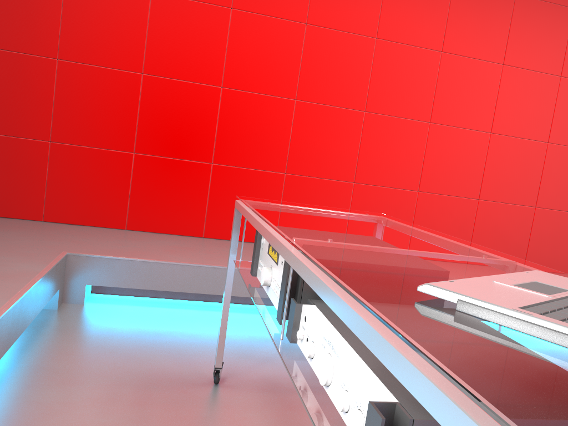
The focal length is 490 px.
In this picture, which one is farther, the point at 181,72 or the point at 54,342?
the point at 181,72

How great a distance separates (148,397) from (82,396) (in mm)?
203

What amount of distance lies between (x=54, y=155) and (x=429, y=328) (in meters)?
3.04

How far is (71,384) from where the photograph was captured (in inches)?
64.4

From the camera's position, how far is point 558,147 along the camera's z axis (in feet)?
12.4

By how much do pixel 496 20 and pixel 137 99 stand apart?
2.58 metres

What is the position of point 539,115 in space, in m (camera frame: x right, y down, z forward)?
(1.93, -0.73, 3.71)

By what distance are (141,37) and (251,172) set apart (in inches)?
42.9

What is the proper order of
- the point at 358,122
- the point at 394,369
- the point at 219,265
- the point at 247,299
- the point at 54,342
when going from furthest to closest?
1. the point at 358,122
2. the point at 247,299
3. the point at 219,265
4. the point at 54,342
5. the point at 394,369

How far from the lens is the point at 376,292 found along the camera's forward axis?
1.92 feet

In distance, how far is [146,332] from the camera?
7.14 ft

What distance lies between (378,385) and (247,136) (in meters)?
2.78

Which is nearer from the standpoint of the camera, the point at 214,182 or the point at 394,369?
the point at 394,369

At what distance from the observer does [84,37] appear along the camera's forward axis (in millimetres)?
2990

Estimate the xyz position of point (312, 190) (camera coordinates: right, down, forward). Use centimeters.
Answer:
(20, -16, 342)

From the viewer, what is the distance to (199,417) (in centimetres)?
155

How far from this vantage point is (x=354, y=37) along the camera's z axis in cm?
334

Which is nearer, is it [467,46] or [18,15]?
[18,15]

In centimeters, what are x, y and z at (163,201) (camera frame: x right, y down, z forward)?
(-79, -8, 322)

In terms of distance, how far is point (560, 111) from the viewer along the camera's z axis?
12.3 ft

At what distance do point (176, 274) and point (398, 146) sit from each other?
6.14ft

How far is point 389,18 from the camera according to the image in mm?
3372

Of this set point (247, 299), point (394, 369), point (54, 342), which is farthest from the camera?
point (247, 299)
